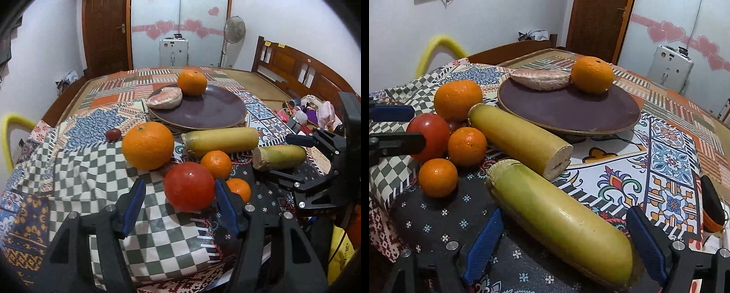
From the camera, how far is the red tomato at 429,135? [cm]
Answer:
13
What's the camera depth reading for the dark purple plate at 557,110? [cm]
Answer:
23
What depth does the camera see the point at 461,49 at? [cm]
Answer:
117
